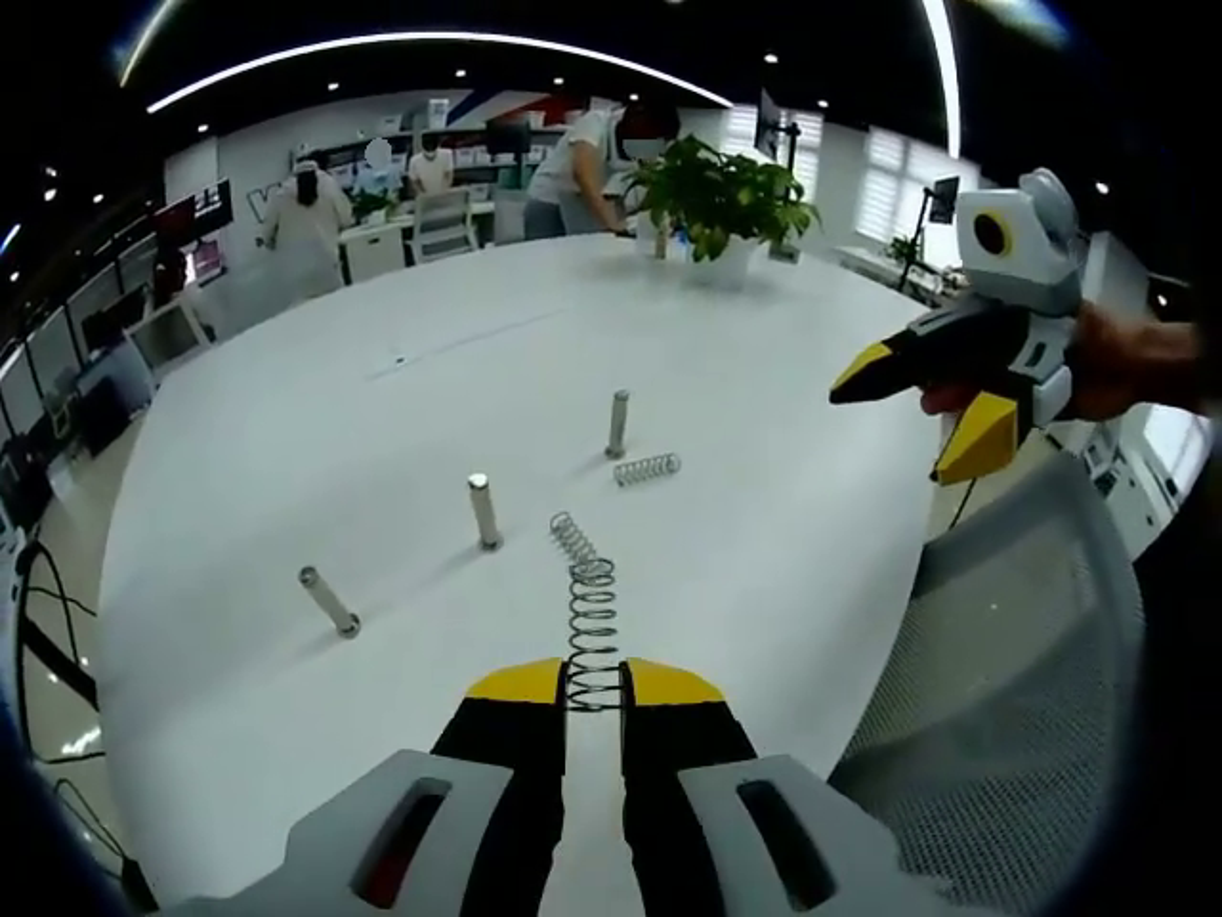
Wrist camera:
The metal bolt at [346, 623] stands 58mm high.
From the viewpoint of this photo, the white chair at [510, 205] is 2004mm away.
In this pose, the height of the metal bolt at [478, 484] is 58mm.
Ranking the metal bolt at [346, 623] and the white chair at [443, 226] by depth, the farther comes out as the white chair.
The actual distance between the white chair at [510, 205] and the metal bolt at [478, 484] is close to 2469mm.
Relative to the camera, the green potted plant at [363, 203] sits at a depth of 2388mm.
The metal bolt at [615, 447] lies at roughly 332mm from the camera.
